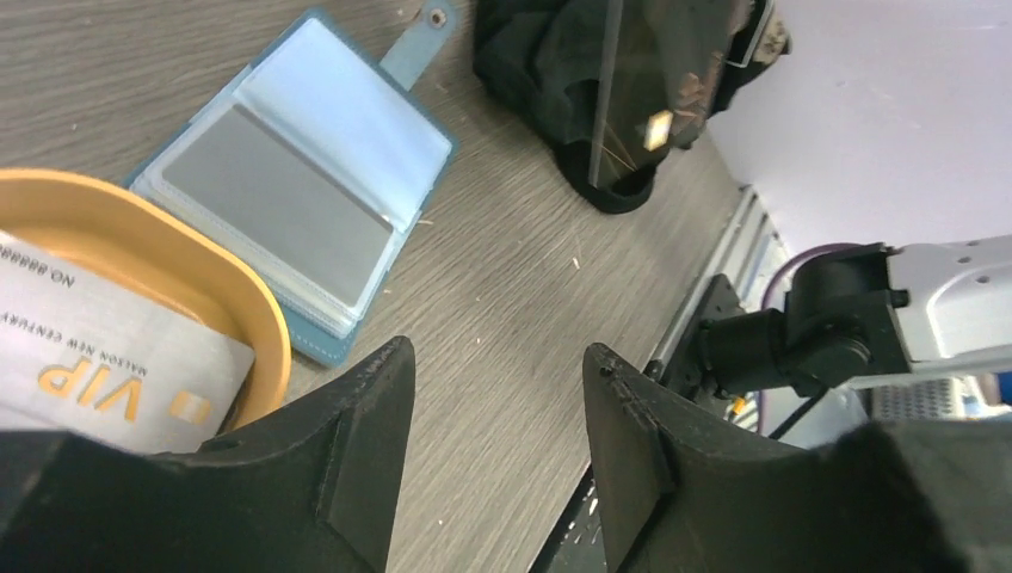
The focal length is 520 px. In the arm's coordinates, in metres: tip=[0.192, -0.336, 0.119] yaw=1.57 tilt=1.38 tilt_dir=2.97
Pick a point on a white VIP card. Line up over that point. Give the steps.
White VIP card: at (117, 370)
Where the gripper would land: (355, 404)
Offset right in the image ≈ -0.081 m
Offset up in the image ≈ -0.004 m
Image right, in the arm's axes = (cos(yaw), sin(yaw)) = (cos(1.57), sin(1.57)) = (0.001, 1.000)
Image up, in the arm's axes = (-sin(yaw), cos(yaw)) = (-1.000, 0.001)
Move = offset right · image right + offset up · image up = -0.081 · (0.001, 1.000) + (-0.004) · (-1.000, 0.001) = (0.004, -0.081) m
Target = tip + move = (0.192, -0.336) + (0.004, -0.081) = (0.196, -0.417) m
Length of the move = √(0.004² + (-0.081)²) = 0.081 m
Lined up before the move (within 0.02 m)? 0.081 ≥ 0.02, so no
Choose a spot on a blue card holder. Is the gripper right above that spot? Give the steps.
Blue card holder: at (300, 167)
Where the gripper would land: (355, 404)
Offset right in the image ≈ -0.041 m
Offset up in the image ≈ 0.096 m
Image right, in the arm's axes = (cos(yaw), sin(yaw)) = (cos(1.57), sin(1.57)) = (0.001, 1.000)
Image up, in the arm's axes = (-sin(yaw), cos(yaw)) = (-1.000, 0.001)
Move = offset right · image right + offset up · image up = -0.041 · (0.001, 1.000) + 0.096 · (-1.000, 0.001) = (-0.096, -0.041) m
Target = tip + move = (0.192, -0.336) + (-0.096, -0.041) = (0.096, -0.377) m
Length of the move = √((-0.096)² + (-0.041)²) = 0.104 m
Lined up (within 0.02 m)? 0.104 ≥ 0.02, so no
